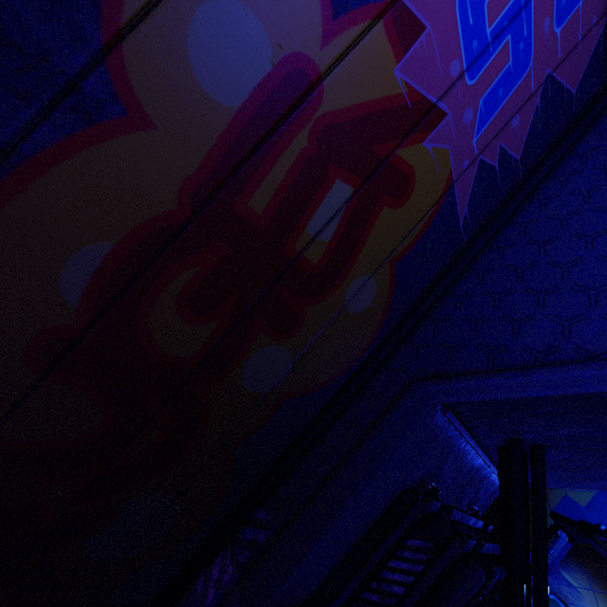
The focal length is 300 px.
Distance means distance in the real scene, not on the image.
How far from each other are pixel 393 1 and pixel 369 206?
1457mm

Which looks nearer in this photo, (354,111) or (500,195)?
(354,111)

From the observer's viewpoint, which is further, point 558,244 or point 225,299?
point 558,244

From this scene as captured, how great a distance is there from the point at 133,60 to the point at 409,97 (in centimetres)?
214

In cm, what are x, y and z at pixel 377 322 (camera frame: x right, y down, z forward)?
(90, 24, 367)

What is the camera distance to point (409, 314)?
3887 mm

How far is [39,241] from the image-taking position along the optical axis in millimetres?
1778

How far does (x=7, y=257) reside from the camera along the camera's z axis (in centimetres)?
174

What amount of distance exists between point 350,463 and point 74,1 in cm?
401

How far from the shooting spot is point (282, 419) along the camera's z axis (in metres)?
3.51

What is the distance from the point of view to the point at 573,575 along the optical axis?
33.8ft

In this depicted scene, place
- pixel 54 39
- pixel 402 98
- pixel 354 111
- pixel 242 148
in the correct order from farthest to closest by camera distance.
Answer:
pixel 402 98 → pixel 354 111 → pixel 242 148 → pixel 54 39

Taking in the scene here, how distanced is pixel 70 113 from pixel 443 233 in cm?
353

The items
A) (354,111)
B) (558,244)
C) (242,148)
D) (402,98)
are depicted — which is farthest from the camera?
(558,244)

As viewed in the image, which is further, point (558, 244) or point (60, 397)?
point (558, 244)

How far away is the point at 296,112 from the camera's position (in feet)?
7.25

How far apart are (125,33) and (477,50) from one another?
2950 millimetres

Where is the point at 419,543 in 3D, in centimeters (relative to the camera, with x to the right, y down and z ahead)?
(123, 255, 321)

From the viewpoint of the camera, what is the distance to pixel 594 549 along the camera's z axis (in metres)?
10.3

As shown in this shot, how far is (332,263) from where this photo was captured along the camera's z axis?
9.67 ft

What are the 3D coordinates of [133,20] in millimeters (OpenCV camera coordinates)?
(-901, -1499, 1606)

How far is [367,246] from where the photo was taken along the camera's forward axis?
10.1 ft

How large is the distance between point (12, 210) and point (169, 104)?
41.6 inches
